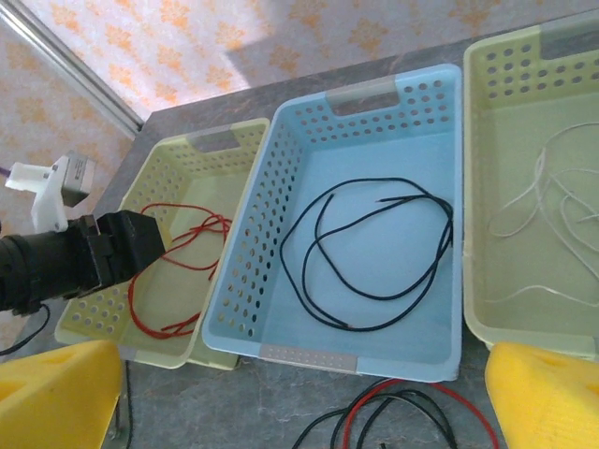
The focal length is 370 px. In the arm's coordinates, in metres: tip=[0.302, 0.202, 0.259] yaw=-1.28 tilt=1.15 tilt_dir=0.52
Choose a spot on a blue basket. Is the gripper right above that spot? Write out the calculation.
Blue basket: pixel (316, 149)
Spot straight below the gripper: (450, 444)
Gap right in the image ≈ -0.092 m
Gap up in the image ≈ 0.341 m
Image right, in the arm's axes = (cos(yaw), sin(yaw)) = (cos(-1.28), sin(-1.28)) = (0.287, -0.958)
Image up, in the arm's axes = (-sin(yaw), cos(yaw)) = (0.958, 0.287)
Move = gap right × image right + gap up × image up = -0.092 × (0.287, -0.958) + 0.341 × (0.958, 0.287) = (0.300, 0.186) m
Goal = tip + move = (0.302, 0.202) + (0.300, 0.186) = (0.602, 0.388) m
Distance to move = √(0.300² + 0.186²) = 0.353 m
Lined up (within 0.02 m)? 0.353 ≥ 0.02, so no
